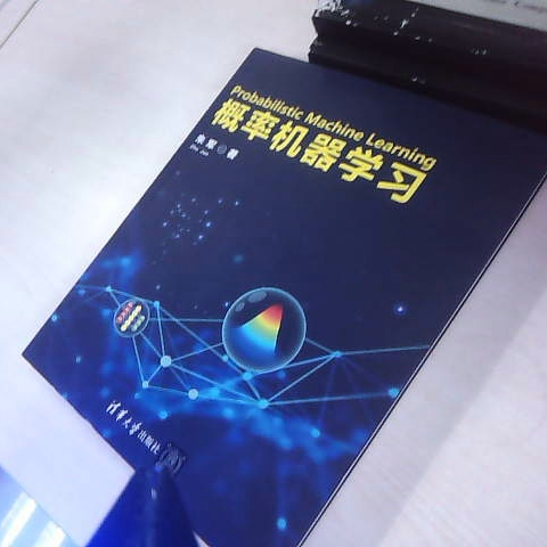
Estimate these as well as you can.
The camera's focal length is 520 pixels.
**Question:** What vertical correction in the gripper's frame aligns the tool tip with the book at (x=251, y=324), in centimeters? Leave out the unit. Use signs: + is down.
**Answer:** +9.3

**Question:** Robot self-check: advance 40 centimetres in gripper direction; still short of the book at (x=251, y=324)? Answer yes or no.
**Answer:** no

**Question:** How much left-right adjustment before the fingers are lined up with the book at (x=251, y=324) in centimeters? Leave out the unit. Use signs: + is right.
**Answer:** +3.1

